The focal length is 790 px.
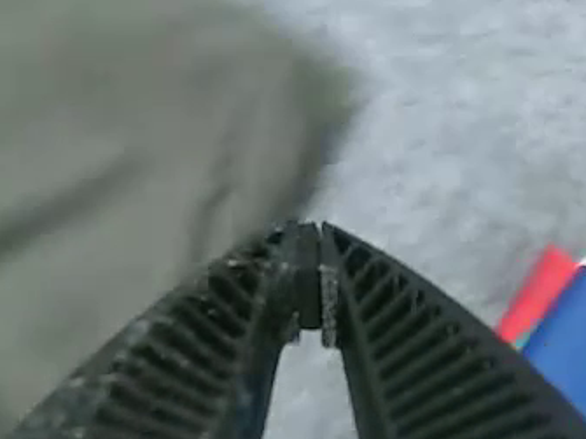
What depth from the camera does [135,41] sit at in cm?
23.7

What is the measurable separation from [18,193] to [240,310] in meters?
0.147

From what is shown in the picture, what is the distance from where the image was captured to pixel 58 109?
23.8 cm

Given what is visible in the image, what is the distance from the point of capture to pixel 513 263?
0.867ft

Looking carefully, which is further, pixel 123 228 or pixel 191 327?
pixel 123 228

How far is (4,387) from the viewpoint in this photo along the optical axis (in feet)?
0.820

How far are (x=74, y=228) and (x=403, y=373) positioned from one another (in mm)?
165

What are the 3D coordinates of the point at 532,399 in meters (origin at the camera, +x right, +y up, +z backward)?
(0.028, -0.021, -0.093)

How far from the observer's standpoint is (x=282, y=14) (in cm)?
24.0

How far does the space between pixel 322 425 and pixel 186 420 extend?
0.585 feet

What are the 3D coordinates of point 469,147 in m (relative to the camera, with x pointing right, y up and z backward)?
(0.058, 0.023, -0.256)

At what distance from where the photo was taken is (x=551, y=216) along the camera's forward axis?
10.38 inches

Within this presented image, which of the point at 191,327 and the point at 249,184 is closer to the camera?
the point at 191,327

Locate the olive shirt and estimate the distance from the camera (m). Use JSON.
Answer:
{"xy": [9, 116], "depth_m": 0.236}

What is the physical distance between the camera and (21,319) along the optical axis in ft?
0.811

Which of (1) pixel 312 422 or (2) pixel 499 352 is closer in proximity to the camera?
(2) pixel 499 352

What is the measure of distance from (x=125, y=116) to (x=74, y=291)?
0.054 metres

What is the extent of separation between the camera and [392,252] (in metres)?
0.258
